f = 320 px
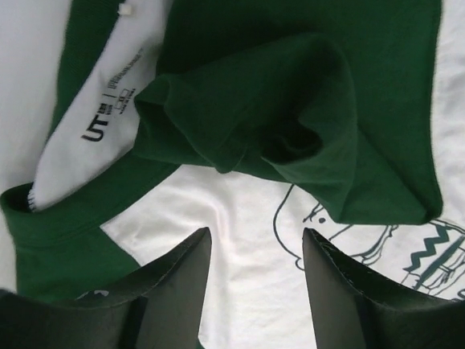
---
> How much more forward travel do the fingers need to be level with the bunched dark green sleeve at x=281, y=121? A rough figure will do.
57 mm
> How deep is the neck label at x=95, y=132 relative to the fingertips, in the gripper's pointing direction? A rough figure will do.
40 mm
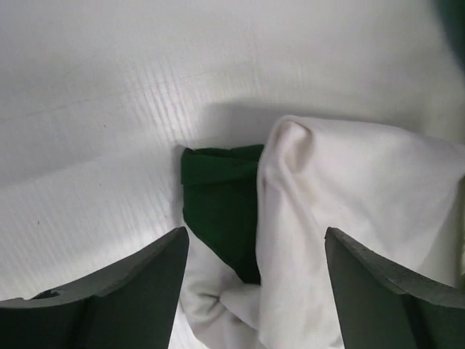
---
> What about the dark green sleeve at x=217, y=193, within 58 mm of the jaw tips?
no
